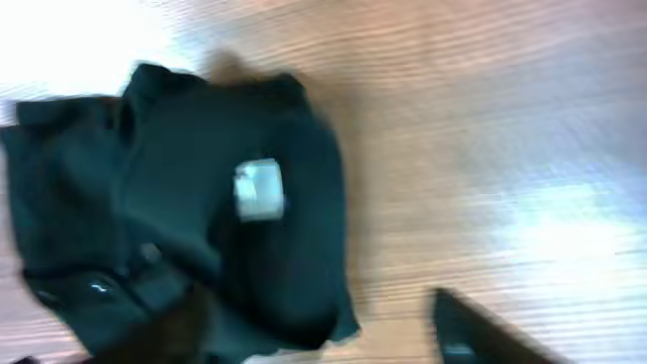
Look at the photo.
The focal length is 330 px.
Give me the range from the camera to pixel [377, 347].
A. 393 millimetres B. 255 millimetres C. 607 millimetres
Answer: B. 255 millimetres
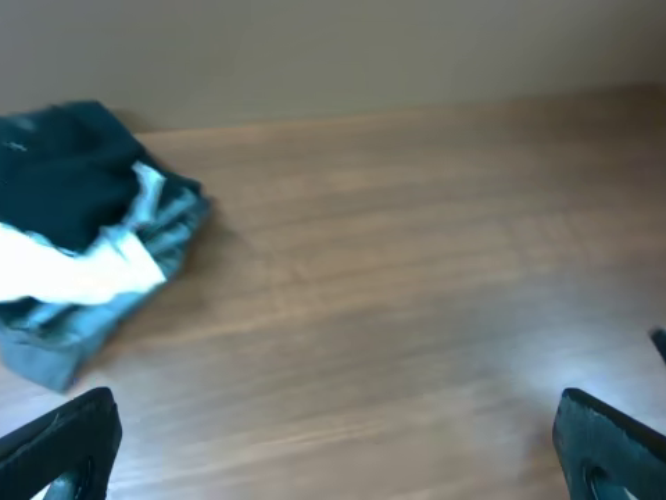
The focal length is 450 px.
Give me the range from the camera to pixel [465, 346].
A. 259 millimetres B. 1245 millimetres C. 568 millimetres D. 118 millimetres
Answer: C. 568 millimetres
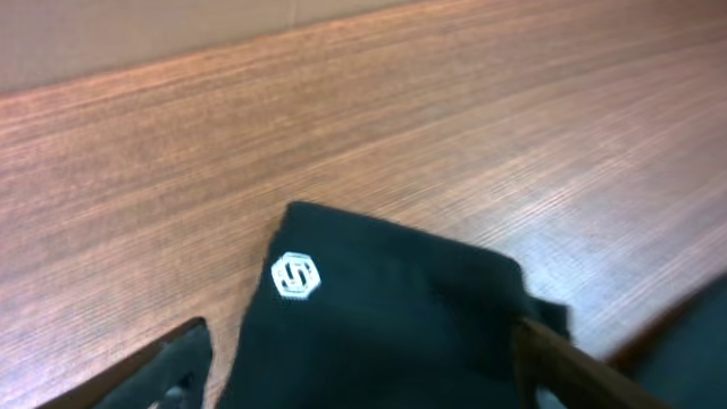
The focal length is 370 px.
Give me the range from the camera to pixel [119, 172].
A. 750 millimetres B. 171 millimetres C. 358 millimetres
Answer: B. 171 millimetres
